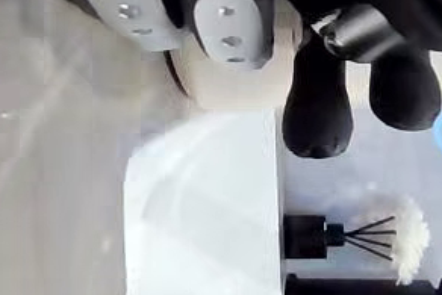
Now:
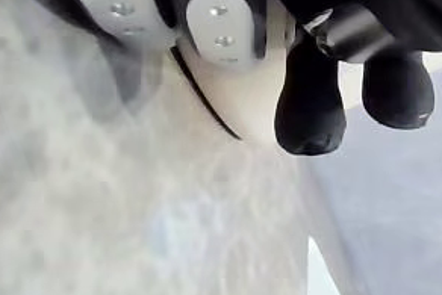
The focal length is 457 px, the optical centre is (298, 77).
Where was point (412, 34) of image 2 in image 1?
on the gripper
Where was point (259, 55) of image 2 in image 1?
on the gripper
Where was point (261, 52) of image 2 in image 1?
on the gripper
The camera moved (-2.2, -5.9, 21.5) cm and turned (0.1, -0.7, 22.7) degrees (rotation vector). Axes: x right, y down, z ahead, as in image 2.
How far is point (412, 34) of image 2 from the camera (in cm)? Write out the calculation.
Match in image 1: it moves with the camera, so can't triangulate
Estimated depth: about 8.0 cm
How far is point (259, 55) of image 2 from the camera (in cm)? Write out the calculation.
Match in image 1: it moves with the camera, so can't triangulate
Estimated depth: about 11.1 cm
